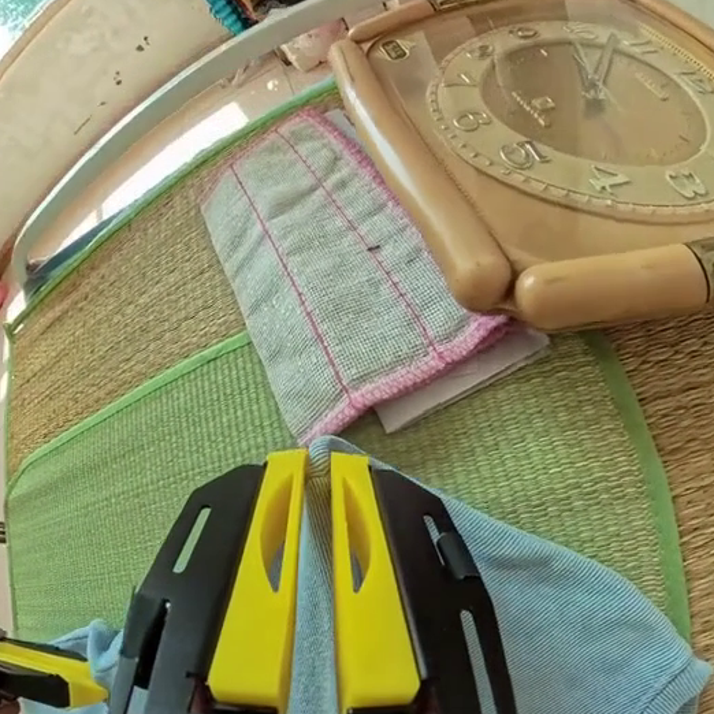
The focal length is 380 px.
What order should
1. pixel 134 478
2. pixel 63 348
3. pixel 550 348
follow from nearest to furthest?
pixel 550 348 < pixel 134 478 < pixel 63 348

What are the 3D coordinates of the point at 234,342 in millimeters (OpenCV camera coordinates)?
(-109, -16, 339)

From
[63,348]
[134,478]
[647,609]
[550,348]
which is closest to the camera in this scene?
[647,609]

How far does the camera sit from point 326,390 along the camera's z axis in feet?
0.87

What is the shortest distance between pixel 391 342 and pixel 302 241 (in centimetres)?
12.8

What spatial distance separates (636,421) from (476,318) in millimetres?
120

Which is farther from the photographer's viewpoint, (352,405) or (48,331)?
(48,331)

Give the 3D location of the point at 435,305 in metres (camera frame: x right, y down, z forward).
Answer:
(0.052, -0.035, 0.260)

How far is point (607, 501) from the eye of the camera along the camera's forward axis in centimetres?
19.2

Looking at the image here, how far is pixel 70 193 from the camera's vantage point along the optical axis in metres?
0.46

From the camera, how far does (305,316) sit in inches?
11.57

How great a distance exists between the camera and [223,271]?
14.93 inches

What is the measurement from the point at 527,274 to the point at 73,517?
1.644 ft

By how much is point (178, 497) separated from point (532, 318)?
1.007 feet

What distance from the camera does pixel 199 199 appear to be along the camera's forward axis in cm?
44.0

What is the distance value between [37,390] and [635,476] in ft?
2.32

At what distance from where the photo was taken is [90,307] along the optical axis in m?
0.47

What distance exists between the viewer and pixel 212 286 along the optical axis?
0.38 m

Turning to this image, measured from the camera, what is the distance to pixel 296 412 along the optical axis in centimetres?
27.8

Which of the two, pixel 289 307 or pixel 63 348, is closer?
pixel 289 307

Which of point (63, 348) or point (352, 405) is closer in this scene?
point (352, 405)

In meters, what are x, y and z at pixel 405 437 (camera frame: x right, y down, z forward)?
(0.033, 0.052, 0.253)

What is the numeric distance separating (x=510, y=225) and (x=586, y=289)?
59 millimetres
